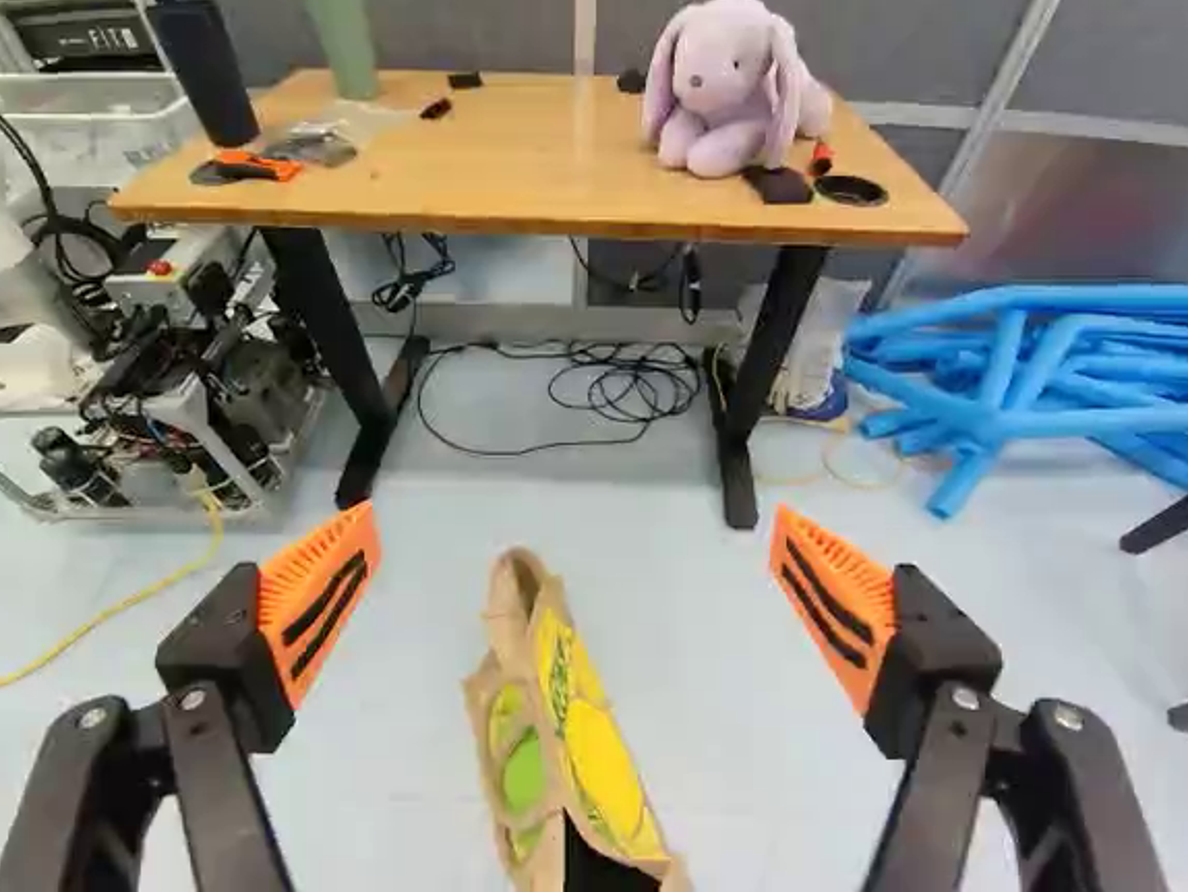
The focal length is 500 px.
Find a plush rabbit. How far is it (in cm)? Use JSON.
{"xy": [731, 90], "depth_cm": 59.3}
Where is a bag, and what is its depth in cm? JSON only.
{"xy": [576, 820], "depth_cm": 52.8}
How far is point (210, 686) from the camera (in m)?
0.105
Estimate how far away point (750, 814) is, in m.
0.767
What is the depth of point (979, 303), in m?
1.269
